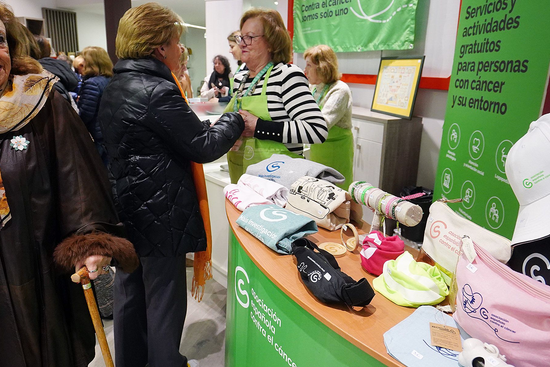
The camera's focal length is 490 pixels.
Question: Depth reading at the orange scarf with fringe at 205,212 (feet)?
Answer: 5.3

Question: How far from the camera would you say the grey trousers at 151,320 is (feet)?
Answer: 5.2

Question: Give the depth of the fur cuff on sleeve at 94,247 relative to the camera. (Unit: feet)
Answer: 3.9

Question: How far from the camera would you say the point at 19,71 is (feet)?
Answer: 3.9

